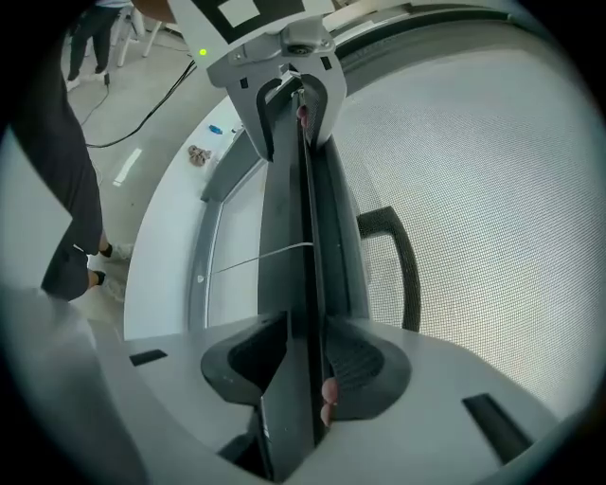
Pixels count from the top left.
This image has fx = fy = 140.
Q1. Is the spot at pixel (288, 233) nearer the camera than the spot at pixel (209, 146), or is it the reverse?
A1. Of the spot at pixel (288, 233) and the spot at pixel (209, 146), the one in front from the camera's view is the spot at pixel (288, 233).

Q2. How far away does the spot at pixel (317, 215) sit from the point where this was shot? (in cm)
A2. The distance from the camera to the spot at pixel (317, 215) is 13.2 centimeters.

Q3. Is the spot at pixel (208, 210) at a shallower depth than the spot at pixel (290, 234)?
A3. no

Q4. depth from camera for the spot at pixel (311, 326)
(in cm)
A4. The distance from the camera to the spot at pixel (311, 326) is 10.5 centimeters.

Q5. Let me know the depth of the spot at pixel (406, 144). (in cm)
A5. From the viewpoint of this photo, the spot at pixel (406, 144) is 16.2 centimeters away.

